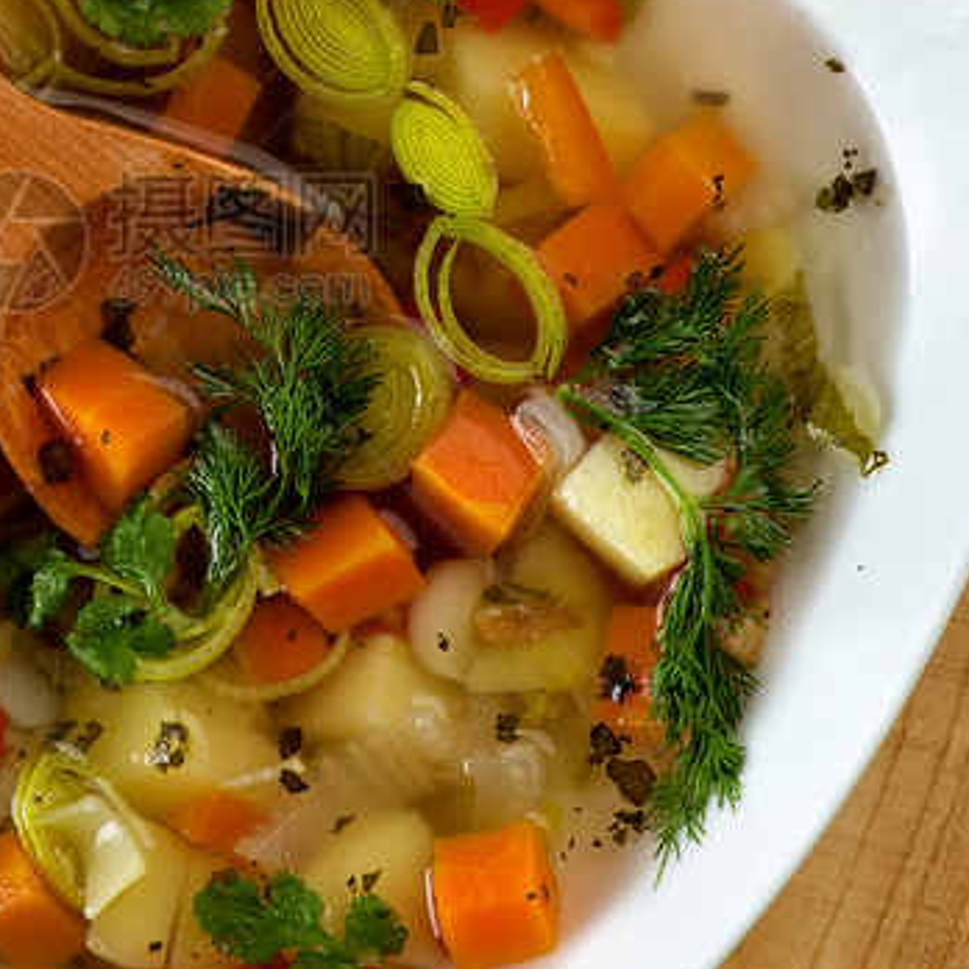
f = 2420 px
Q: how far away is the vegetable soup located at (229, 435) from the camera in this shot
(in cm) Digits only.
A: 29.1
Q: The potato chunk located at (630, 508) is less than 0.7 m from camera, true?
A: Yes.
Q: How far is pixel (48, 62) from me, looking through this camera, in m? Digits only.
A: 0.296
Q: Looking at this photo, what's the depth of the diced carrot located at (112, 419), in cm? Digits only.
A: 29.3
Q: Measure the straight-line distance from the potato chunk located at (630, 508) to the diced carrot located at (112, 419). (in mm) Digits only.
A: 63
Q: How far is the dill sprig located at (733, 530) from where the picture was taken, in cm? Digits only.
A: 28.5
